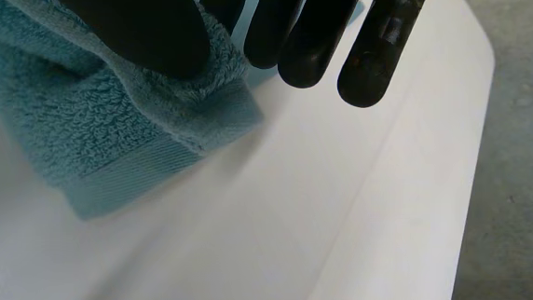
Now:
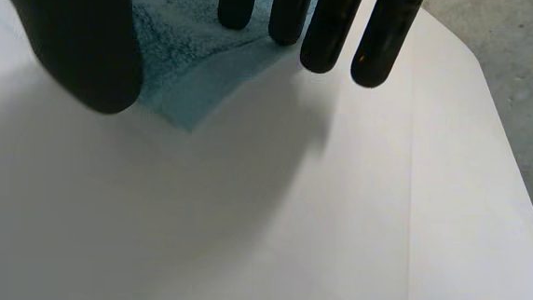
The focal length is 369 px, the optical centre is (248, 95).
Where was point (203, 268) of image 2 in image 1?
[217, 202]
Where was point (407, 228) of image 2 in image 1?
[352, 201]
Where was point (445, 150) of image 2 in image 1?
[412, 148]
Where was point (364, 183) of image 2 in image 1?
[333, 165]
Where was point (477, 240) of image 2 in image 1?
[404, 218]
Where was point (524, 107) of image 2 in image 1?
[522, 112]
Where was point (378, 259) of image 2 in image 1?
[323, 216]
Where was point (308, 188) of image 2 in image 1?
[292, 164]
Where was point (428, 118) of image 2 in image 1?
[409, 119]
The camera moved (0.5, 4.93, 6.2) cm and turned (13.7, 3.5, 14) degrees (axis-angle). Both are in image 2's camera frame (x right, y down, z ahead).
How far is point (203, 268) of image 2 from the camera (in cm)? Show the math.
In image 1: (217, 202)
Lens distortion: small
With the camera's turn undone = (217, 202) rotated by (-13.7, -3.5, -14) degrees = (231, 315)
Shift in y = 315 - 268 = 47 px
Pixels from centre = 315 - 95 = 220 px
Depth = (focal length × move down - pixels from centre × move ahead) / shift = (369 × 4.93 - 220 × 6.2) / 47 = (1819.17 - 1364) / 47 = 455.17 / 47 = 9.7 cm
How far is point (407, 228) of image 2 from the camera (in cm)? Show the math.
In image 1: (352, 201)
Lens distortion: small
With the camera's turn undone = (352, 201) rotated by (-13.7, -3.5, -14) degrees = (372, 272)
Shift in y = 272 - 228 = 44 px
Pixels from centre = 272 - 95 = 177 px
Depth = (focal length × move down - pixels from centre × move ahead) / shift = (369 × 4.93 - 177 × 6.2) / 44 = (1819.17 - 1097.4) / 44 = 721.77 / 44 = 16.4 cm
